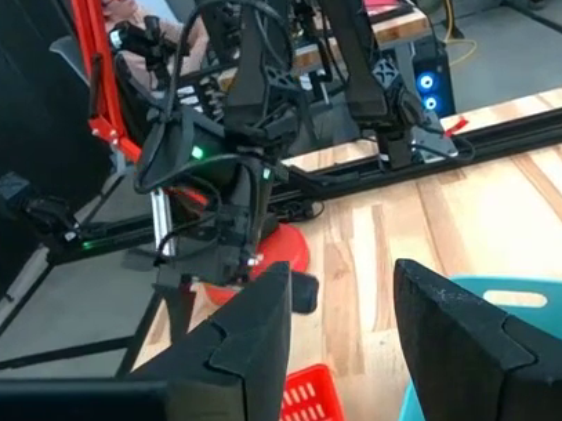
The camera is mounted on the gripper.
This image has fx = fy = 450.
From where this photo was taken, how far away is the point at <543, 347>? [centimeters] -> 6.5 centimeters.
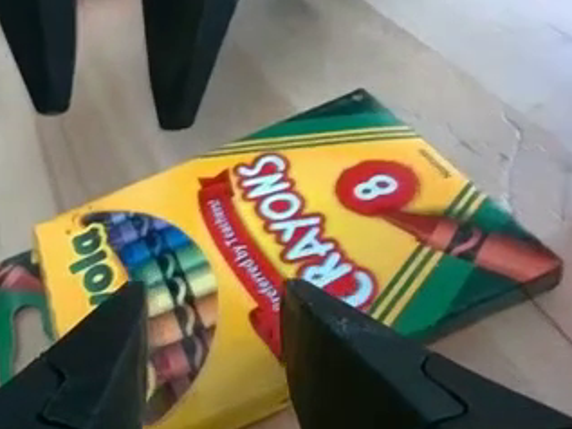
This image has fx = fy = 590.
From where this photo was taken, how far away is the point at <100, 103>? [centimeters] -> 19.0 centimeters.
